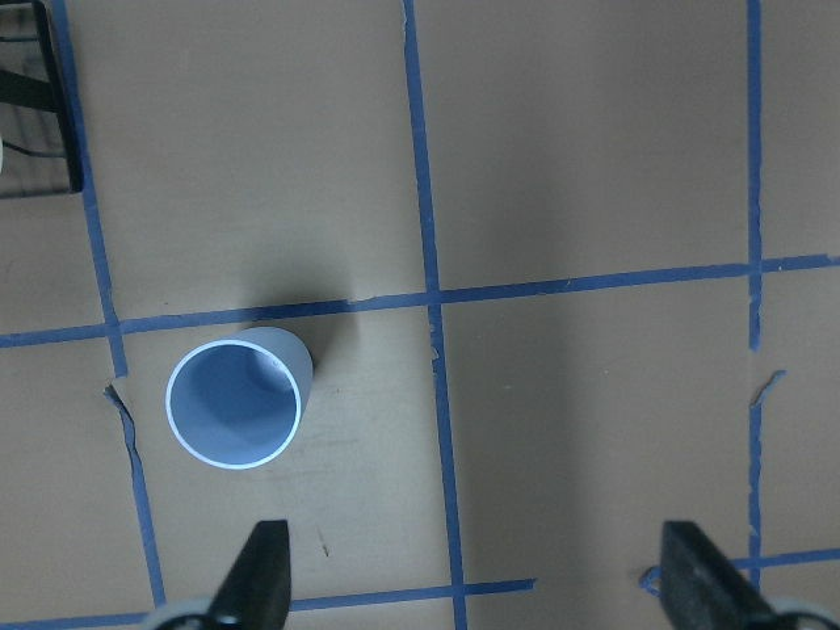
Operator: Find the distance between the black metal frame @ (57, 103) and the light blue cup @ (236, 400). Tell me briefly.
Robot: It's about 24.1 cm.
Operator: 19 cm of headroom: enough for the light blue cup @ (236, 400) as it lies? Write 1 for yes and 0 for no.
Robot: 1
